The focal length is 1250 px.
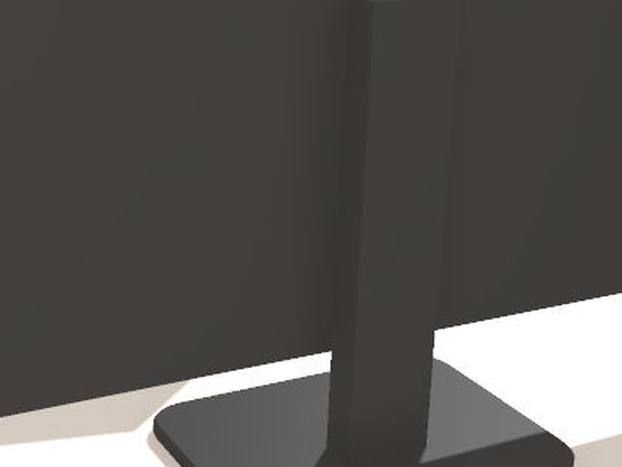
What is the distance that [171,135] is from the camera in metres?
0.640

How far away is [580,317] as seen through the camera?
987mm

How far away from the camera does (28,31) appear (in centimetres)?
58.5

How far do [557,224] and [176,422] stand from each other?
269mm

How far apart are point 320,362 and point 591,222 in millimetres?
214

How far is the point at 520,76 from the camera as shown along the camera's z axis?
2.436 feet

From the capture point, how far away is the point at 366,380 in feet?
2.365

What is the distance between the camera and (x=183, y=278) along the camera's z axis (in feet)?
2.198

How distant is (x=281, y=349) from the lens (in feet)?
2.353

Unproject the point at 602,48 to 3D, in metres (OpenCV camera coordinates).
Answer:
(0.178, -0.113, 0.768)

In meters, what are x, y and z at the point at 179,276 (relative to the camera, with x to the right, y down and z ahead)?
(-0.070, 0.023, 0.668)

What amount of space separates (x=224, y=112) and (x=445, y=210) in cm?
16.5

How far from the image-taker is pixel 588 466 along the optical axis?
0.767m

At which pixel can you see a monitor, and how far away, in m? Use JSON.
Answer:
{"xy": [279, 123], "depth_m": 0.670}

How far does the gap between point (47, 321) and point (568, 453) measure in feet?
1.068
